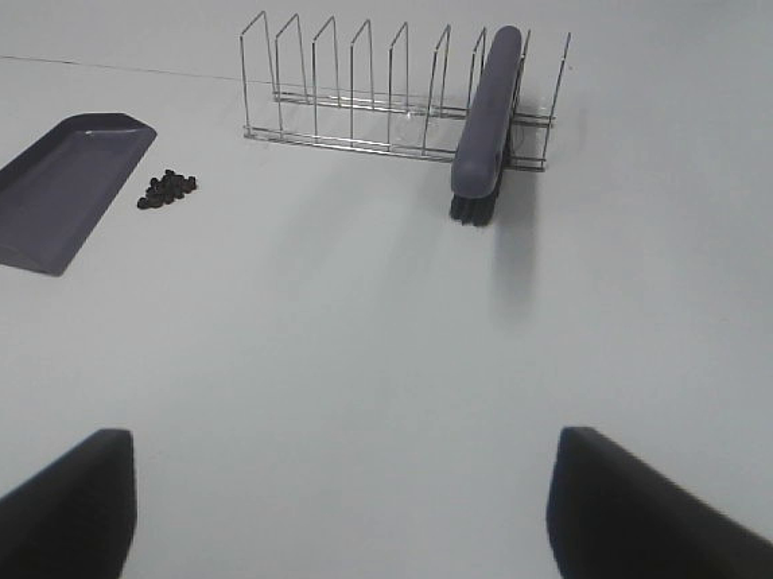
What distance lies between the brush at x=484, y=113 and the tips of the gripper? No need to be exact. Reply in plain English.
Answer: The brush at x=484, y=113 lies roughly 0.41 metres from the fingertips.
